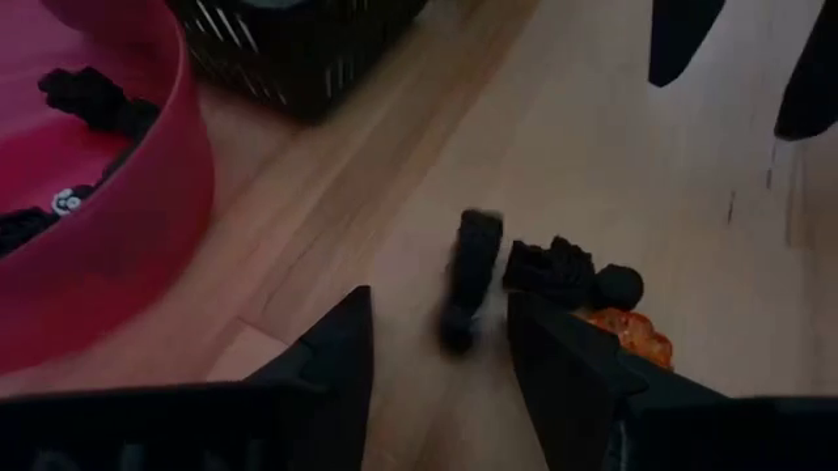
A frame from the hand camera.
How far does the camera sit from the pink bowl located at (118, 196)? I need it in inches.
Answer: It's about 3.5 inches away.
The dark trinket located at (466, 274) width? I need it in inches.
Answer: My estimate is 0.4 inches.
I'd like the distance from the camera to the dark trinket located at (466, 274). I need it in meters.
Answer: Its depth is about 0.107 meters.
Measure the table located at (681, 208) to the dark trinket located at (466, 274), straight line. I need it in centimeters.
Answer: Around 7.5 centimeters, point to point.
